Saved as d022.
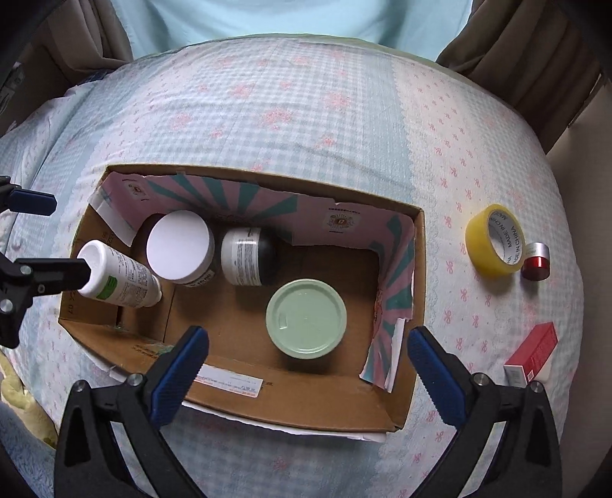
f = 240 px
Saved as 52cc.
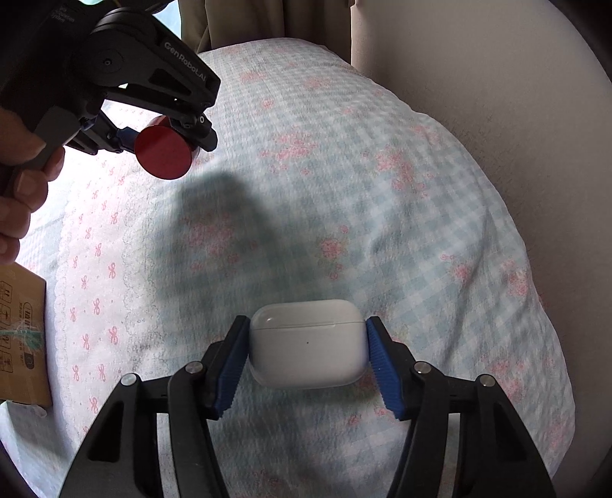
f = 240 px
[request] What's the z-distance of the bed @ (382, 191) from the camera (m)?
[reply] 0.190 metres
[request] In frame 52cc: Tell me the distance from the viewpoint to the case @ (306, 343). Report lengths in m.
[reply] 0.109 metres
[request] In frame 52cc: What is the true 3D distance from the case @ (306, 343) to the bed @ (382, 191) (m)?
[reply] 0.145 metres
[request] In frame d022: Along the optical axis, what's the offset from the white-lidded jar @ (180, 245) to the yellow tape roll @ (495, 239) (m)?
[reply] 0.072 metres
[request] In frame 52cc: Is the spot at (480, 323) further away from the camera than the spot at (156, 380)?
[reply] yes
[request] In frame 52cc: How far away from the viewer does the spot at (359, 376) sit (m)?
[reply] 0.110 metres
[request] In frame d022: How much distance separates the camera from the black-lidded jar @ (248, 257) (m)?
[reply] 0.200 metres
